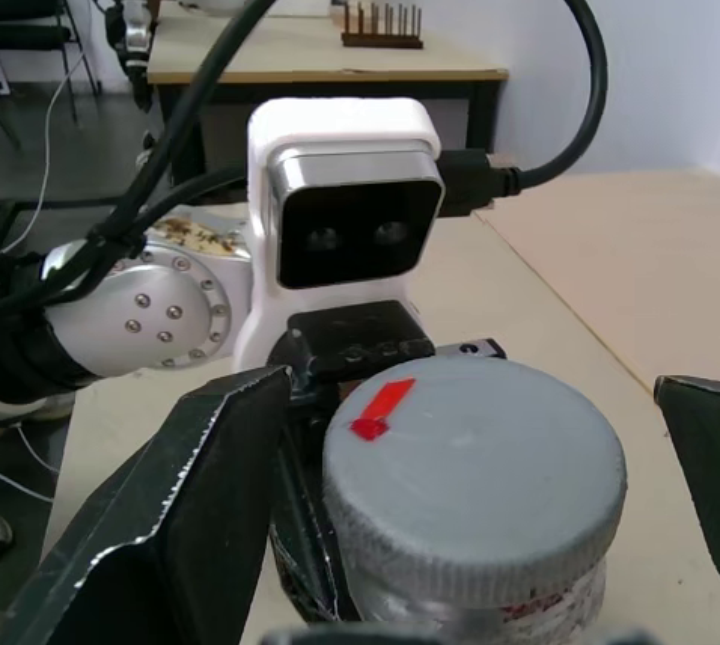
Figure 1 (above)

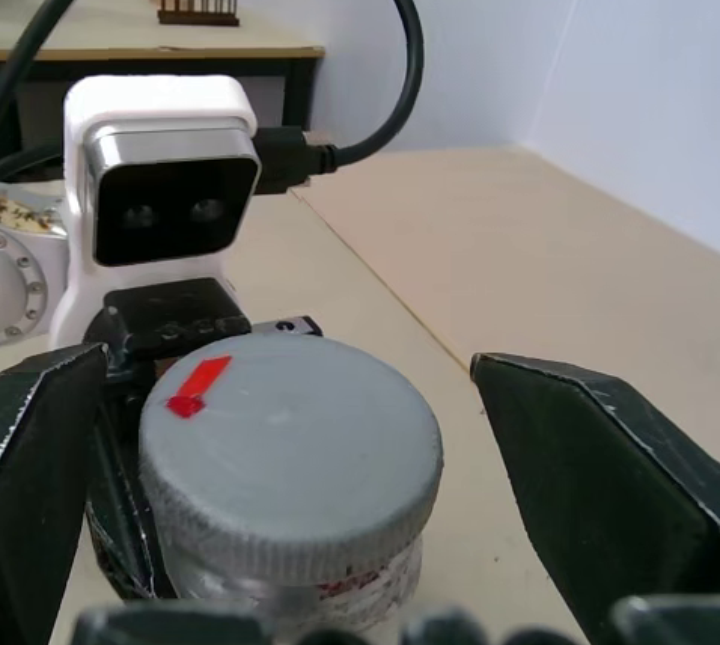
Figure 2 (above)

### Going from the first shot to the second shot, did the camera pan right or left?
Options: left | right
right

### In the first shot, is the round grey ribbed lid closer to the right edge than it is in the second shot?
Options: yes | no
yes

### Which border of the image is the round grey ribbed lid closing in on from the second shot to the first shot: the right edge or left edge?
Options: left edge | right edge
right edge

